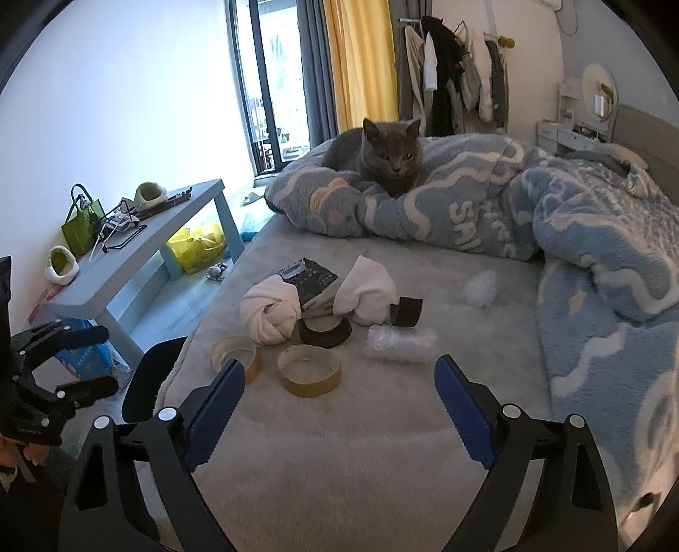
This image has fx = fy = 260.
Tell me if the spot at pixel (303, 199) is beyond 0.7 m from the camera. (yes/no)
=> no
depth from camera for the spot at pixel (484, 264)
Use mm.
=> 355 mm
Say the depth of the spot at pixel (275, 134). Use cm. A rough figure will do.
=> 209 cm
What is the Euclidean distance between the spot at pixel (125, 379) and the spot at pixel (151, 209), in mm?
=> 640 mm
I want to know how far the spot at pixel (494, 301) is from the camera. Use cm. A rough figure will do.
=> 28 cm
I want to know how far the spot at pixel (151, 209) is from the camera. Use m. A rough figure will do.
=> 0.69 m
